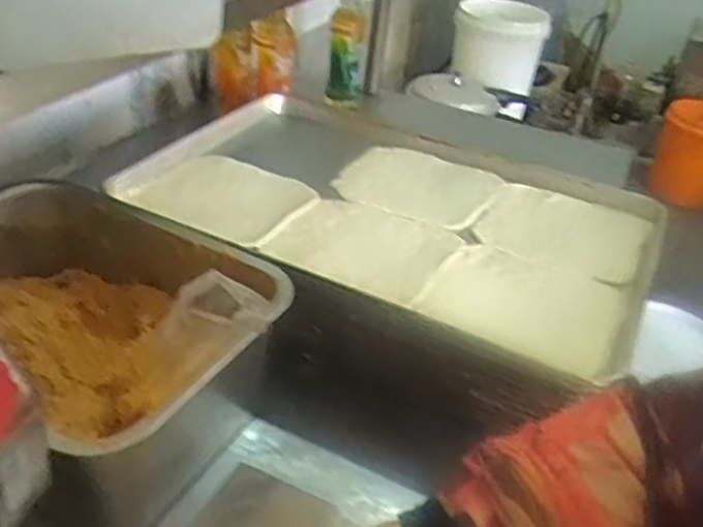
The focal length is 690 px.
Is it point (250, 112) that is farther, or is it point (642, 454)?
point (250, 112)

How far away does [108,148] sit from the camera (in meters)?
1.14

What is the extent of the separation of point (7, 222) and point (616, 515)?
65.9 cm

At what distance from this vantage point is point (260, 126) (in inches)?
41.89

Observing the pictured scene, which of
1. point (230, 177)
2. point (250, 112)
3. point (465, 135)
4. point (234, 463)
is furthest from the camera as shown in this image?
point (465, 135)

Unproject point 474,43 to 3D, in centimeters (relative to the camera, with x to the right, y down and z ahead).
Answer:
(39.2, -70.3, 220.5)

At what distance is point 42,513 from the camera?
58.0 cm

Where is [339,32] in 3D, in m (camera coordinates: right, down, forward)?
(-0.022, -0.419, 1.250)

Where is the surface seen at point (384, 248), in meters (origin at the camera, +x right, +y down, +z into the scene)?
(0.037, -0.017, 0.776)

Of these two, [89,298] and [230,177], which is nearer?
[89,298]

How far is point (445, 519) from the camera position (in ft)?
1.03

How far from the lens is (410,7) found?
209.3cm

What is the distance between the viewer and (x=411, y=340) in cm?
67.1

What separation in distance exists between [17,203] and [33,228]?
0.104 feet

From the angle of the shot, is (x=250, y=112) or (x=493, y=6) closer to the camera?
(x=250, y=112)

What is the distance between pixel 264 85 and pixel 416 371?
27.06 inches

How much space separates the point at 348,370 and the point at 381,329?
8.5cm

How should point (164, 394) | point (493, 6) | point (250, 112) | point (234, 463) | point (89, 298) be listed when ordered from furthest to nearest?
point (493, 6) > point (250, 112) > point (89, 298) > point (234, 463) > point (164, 394)

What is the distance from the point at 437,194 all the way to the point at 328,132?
0.706ft

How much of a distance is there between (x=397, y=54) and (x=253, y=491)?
5.998 ft

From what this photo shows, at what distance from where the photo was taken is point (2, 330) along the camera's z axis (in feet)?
2.17

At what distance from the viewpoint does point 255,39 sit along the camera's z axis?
1159mm

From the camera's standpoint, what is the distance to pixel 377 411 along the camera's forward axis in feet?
2.49
